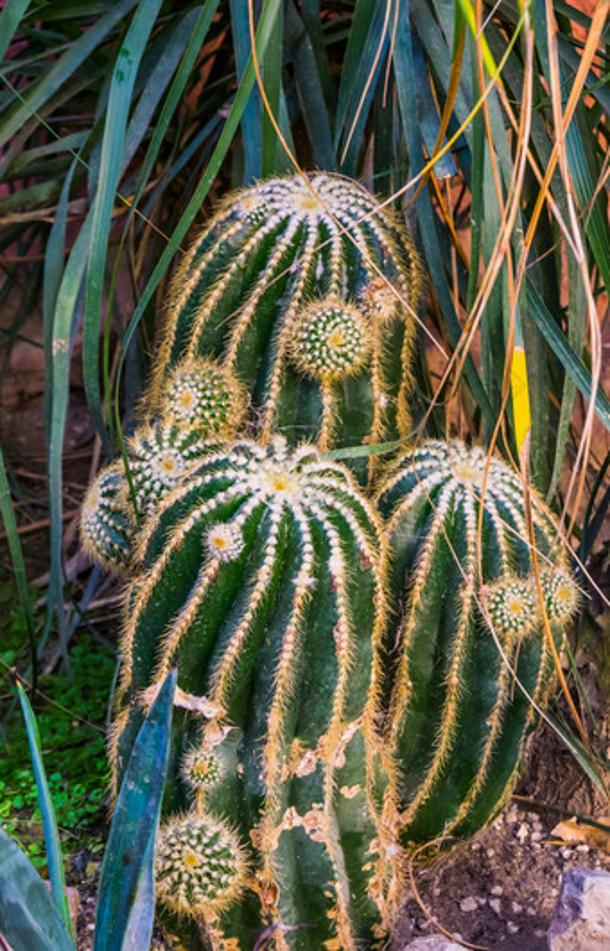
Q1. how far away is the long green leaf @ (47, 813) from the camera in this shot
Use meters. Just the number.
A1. 1.06

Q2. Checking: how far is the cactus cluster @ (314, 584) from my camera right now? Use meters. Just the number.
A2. 1.19

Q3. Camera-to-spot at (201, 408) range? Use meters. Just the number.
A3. 1.34

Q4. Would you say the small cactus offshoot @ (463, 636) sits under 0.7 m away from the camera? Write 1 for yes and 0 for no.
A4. 0

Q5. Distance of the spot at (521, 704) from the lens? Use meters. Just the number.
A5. 1.33

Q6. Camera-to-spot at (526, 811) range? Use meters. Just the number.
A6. 1.48

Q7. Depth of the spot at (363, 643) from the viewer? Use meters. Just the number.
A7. 1.21

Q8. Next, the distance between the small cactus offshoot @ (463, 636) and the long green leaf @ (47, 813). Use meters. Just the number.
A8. 0.40

